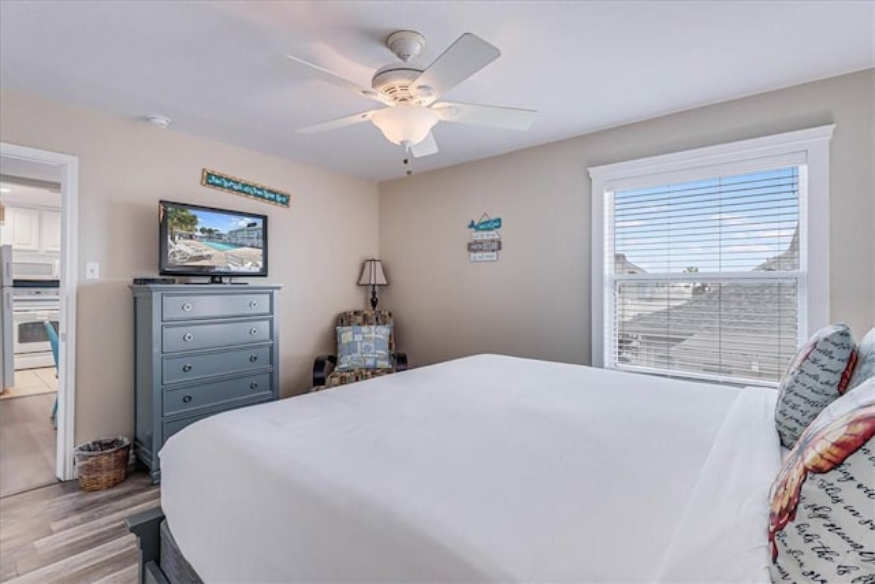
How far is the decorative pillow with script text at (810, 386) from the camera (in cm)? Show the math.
Edges: (853, 337), (774, 421)
Real size: about 34.7 cm
Apparent size = sqrt((853 - 774)^2 + (421 - 337)^2) = 115 px
Focal length: about 430 px
Depth = focal length * real size / apparent size = 430 * 34.7 / 115 = 129.7 cm
